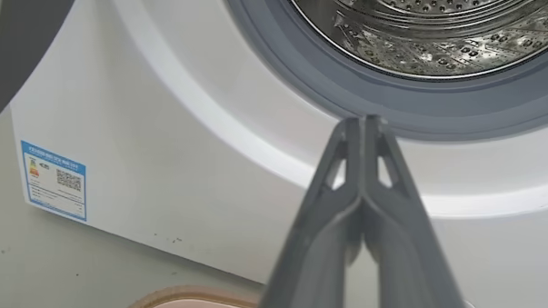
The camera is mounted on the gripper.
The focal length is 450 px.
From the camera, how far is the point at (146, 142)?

around 45.2 centimetres

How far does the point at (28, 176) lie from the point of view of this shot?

around 55.0 centimetres

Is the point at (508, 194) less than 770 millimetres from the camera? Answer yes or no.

yes

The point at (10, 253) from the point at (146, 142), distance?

around 25.0 centimetres

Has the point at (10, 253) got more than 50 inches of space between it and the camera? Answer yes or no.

no

